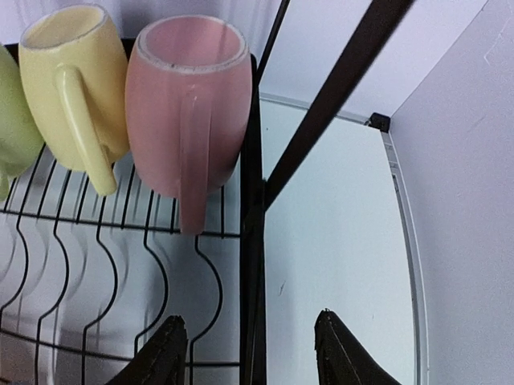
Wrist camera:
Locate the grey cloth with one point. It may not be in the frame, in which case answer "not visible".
not visible
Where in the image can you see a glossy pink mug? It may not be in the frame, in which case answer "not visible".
188,112
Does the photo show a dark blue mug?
no
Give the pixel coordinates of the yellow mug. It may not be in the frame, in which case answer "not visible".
68,72
